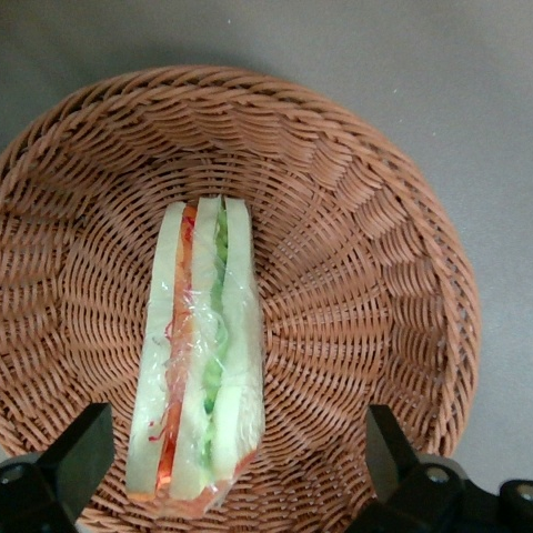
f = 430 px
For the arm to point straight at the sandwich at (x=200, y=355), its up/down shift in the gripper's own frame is 1.2cm up.
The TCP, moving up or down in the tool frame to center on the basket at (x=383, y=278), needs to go 3.3cm up.
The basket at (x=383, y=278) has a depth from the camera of 25.7cm.
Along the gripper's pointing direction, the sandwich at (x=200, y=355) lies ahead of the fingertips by 2.6cm.
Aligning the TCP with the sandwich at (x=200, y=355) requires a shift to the left.
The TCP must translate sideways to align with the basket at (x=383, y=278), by 7.7cm to the right.
